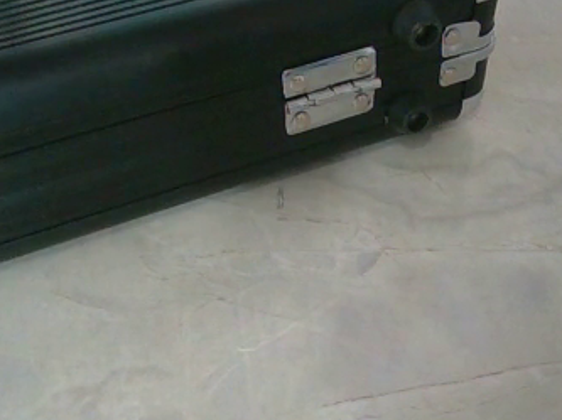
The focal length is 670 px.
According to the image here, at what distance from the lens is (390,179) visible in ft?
0.783

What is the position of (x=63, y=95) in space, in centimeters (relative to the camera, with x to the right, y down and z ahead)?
(-5.9, -3.1, 18.6)

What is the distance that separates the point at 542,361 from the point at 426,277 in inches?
1.69

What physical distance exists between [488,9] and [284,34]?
0.068 meters

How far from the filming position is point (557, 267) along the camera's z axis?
20.3 cm

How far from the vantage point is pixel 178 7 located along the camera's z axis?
0.632ft

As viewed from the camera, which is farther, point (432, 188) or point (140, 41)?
point (432, 188)

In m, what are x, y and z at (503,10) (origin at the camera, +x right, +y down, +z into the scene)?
(0.107, -0.095, 0.322)

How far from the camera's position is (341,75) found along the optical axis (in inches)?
8.23

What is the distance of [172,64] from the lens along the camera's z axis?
192mm

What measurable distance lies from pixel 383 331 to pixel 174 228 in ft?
0.267

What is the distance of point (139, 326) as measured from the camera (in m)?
0.198

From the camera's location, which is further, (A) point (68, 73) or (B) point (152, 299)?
(B) point (152, 299)

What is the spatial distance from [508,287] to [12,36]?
0.525 ft

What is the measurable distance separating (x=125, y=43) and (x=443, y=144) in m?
0.124

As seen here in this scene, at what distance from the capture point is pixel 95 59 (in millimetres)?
185

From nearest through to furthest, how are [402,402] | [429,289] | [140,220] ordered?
1. [402,402]
2. [429,289]
3. [140,220]

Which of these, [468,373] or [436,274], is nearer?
[468,373]

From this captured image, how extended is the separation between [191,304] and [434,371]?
75mm

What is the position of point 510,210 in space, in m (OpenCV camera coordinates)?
(0.078, 0.000, 0.222)

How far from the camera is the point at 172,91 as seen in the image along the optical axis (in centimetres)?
19.9

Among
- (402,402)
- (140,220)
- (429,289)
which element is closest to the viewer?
(402,402)

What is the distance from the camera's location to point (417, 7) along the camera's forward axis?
20.3 centimetres
